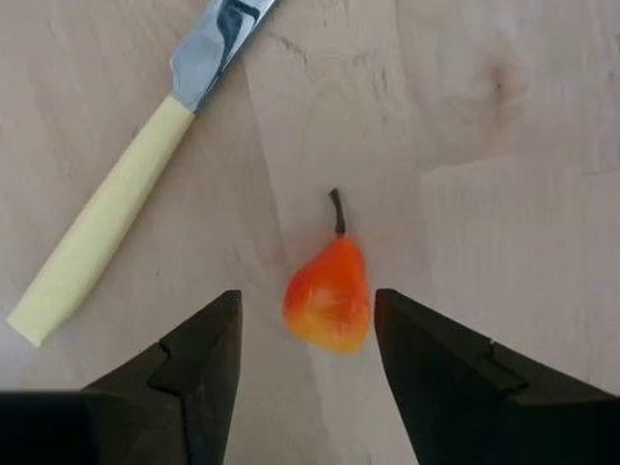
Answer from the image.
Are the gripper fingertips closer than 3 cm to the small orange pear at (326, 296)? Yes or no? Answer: yes
